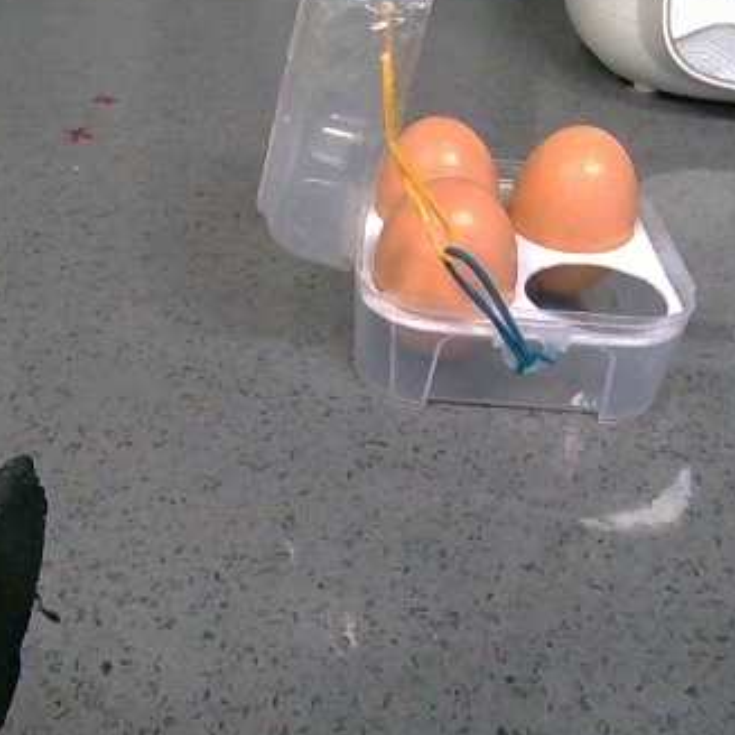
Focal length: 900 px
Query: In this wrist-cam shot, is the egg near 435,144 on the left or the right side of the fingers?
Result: right
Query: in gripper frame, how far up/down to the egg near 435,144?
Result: Down 1.2 inches.
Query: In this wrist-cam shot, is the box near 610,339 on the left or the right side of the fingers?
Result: right
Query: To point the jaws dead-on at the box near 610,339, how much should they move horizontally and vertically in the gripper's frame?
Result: Right 2.7 inches / down 2.5 inches.
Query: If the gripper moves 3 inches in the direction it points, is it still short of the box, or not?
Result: Yes.
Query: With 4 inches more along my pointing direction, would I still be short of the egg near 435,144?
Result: Yes.
